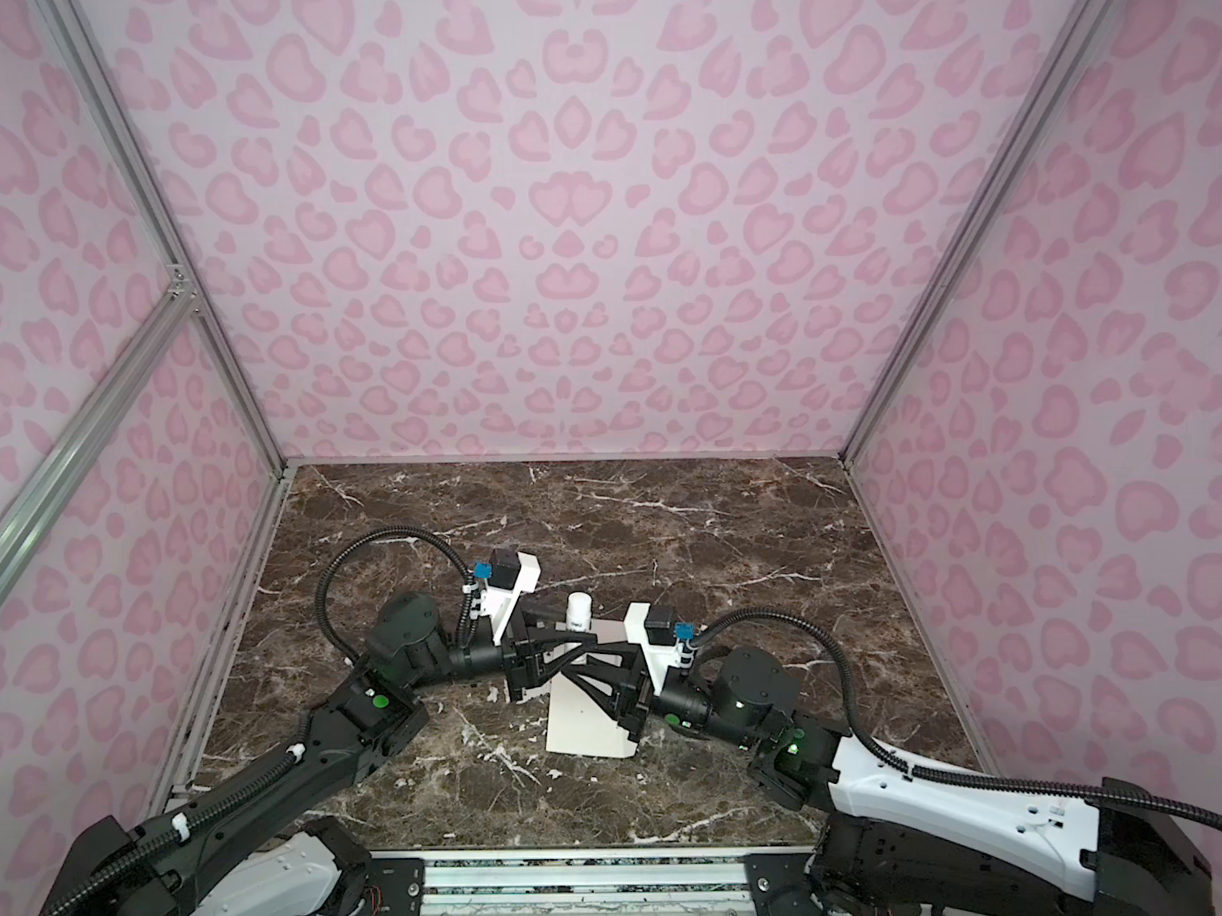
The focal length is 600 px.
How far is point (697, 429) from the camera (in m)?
1.228
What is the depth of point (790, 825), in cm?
79.8
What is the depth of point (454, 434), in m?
1.230
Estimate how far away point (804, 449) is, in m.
1.264
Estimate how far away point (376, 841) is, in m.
0.790
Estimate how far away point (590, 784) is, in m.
0.833
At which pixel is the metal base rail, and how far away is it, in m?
(678, 887), 0.762 m
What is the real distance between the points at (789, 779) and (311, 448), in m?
1.056
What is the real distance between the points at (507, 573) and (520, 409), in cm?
64.7
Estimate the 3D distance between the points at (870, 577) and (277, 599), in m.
1.022
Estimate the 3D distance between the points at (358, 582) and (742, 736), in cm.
68.8
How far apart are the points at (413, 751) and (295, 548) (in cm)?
44.9
